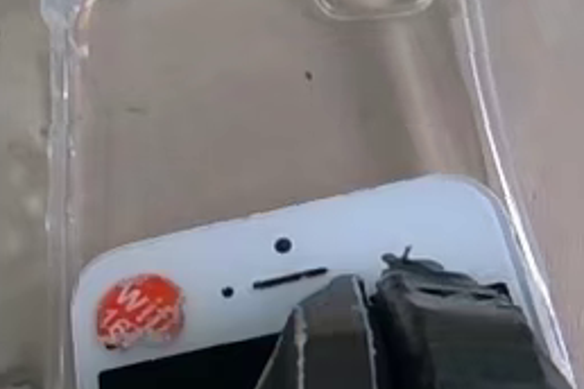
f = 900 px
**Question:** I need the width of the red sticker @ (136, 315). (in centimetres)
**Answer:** 1.1

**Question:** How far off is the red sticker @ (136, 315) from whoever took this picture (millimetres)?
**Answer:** 112

